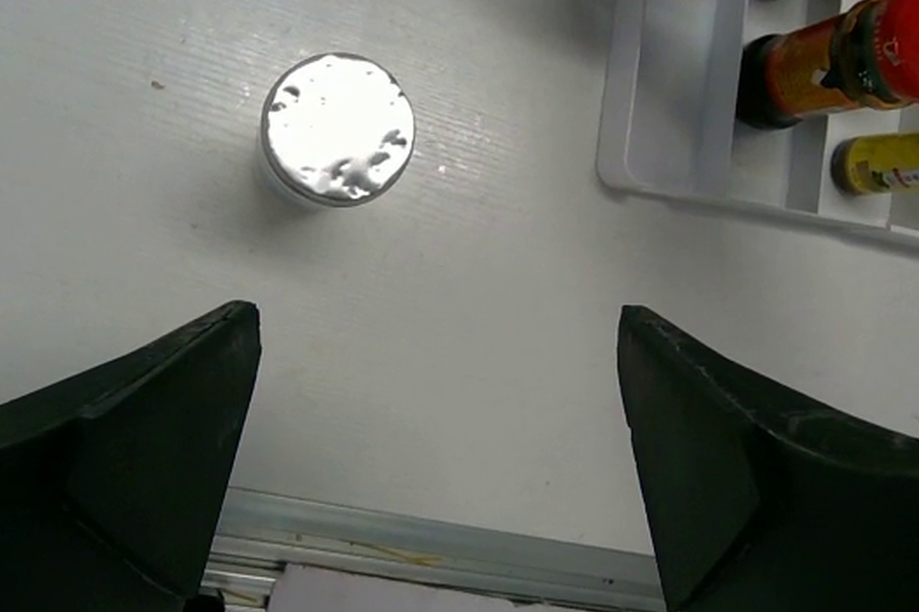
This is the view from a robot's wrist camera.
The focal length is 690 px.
From the end effector fingertips to the red-lidded jar at pixel (900, 51) it is 0.34 m.
For alignment with the white tray at pixel (672, 140), the direction of travel is right.
